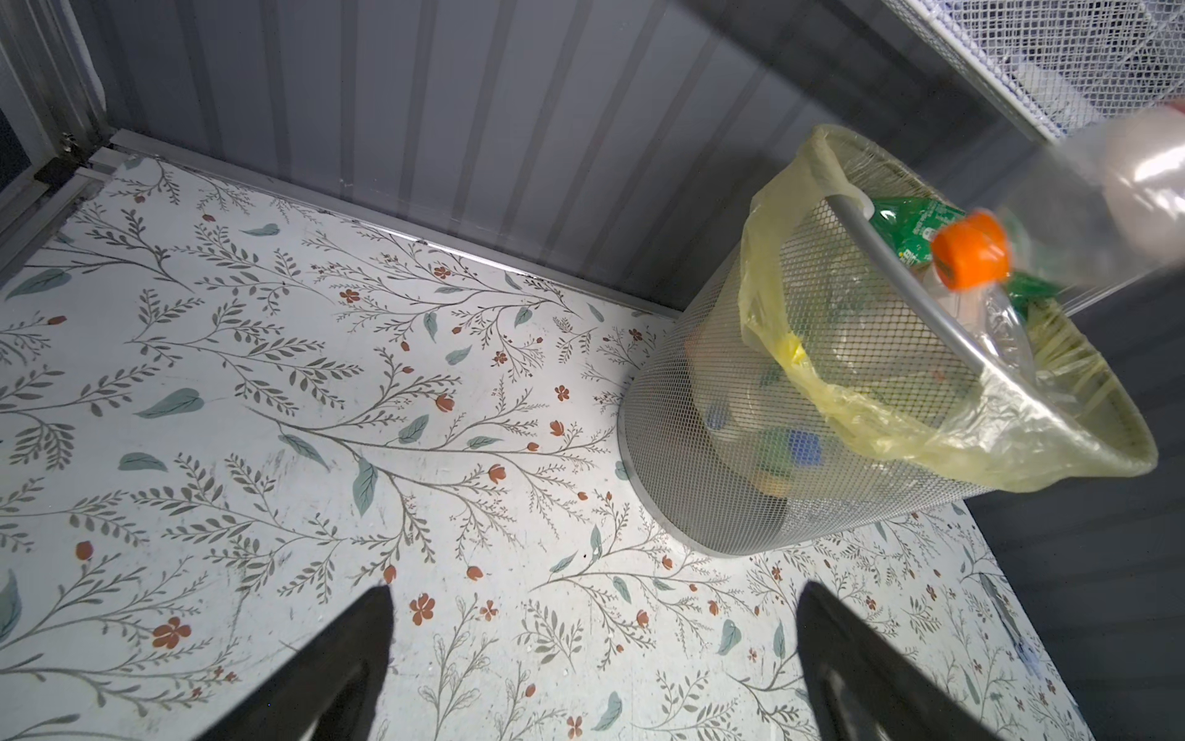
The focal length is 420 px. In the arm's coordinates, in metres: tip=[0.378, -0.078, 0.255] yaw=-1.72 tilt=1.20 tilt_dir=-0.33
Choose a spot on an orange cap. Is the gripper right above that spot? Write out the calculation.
Orange cap: pixel (968, 250)
Spot straight below the gripper: (430, 689)
Gap right in the image ≈ 0.197 m
Gap up in the image ≈ 0.169 m
Image right, in the arm's axes = (cos(yaw), sin(yaw)) = (cos(-1.72), sin(-1.72)) = (-0.149, -0.989)
Image up, in the arm's axes = (-sin(yaw), cos(yaw)) = (0.989, -0.149)
Move = gap right × image right + gap up × image up = 0.197 × (-0.149, -0.989) + 0.169 × (0.989, -0.149) = (0.138, -0.220) m
New position = tip + move = (0.378, -0.078) + (0.138, -0.220) = (0.516, -0.298) m
Distance to move = √(0.138² + (-0.220)²) = 0.260 m
Lined up (within 0.02 m)? 0.260 ≥ 0.02, so no
